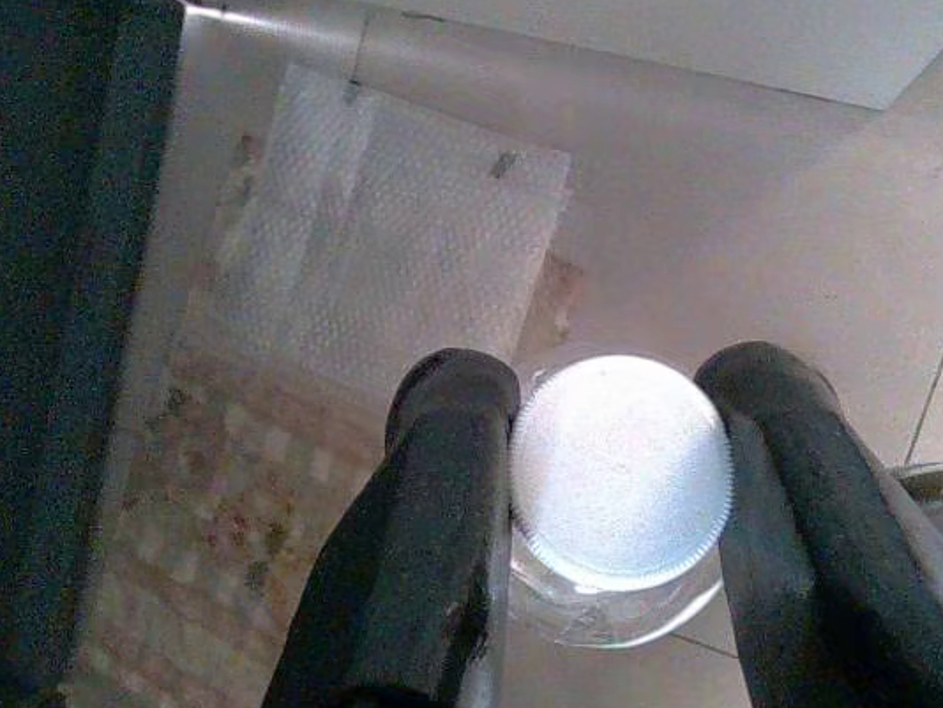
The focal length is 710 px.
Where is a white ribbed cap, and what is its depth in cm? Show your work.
Pixel: (620, 465)
Edges: (620, 355), (620, 590)
Apparent size = 590 - 355 = 235 px
True size ≈ 2.8 cm
Depth = focal length * true size / apparent size = 710 * 2.8 / 235 = 8.5 cm
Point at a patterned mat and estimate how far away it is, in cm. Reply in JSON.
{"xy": [202, 542], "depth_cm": 78.6}
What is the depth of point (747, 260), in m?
0.64
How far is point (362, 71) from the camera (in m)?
0.70
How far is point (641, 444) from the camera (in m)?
0.09
